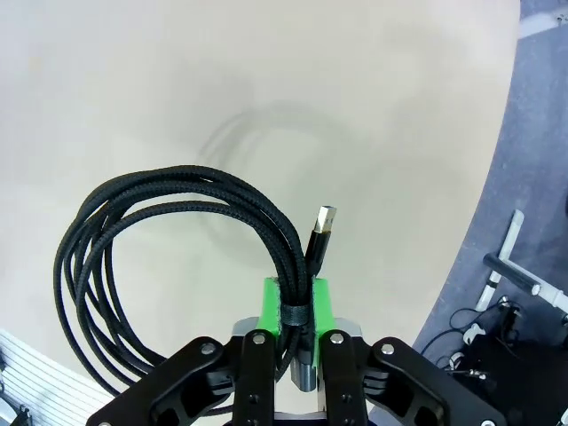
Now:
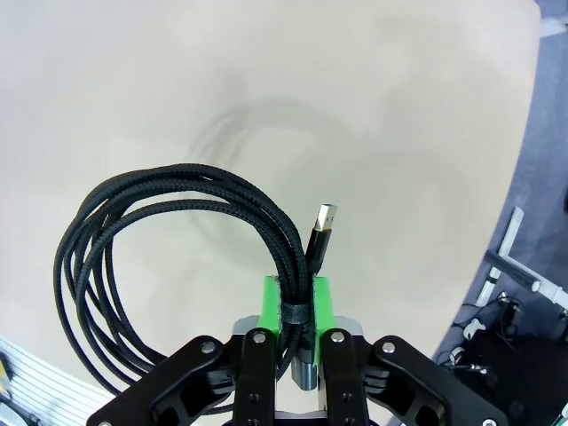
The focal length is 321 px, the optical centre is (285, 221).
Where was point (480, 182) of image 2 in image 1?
[455, 169]
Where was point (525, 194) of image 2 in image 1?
[526, 198]
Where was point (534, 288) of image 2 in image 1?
[534, 292]
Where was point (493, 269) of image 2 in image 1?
[494, 273]
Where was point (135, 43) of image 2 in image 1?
[115, 40]
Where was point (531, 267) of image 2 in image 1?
[531, 271]
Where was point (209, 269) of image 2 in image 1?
[180, 253]
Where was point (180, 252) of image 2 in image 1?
[153, 236]
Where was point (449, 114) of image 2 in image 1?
[419, 100]
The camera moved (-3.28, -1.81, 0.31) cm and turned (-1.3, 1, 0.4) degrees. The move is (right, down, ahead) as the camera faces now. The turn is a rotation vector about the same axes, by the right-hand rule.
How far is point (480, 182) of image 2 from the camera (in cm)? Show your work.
Match in image 1: (455, 169)
Lens distortion: too large to triangulate
Estimated depth ≈ 26.6 cm
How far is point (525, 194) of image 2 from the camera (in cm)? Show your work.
Match in image 1: (526, 198)
Lens distortion: too large to triangulate
Estimated depth ≈ 118.2 cm
